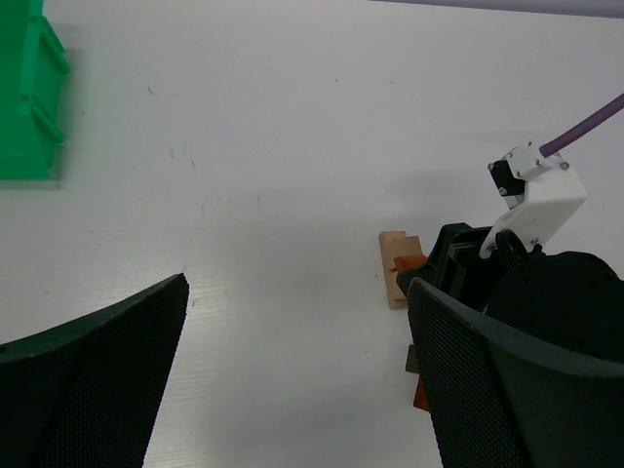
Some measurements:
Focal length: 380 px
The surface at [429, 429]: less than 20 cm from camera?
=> No.
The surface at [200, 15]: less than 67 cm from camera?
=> Yes.
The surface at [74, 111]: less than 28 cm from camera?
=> No.
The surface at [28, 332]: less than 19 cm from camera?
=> No.
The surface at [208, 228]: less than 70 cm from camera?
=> Yes.
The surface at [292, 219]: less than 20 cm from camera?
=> No.
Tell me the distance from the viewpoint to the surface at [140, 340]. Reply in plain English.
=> The camera is 11.0 cm from the surface at [140, 340].
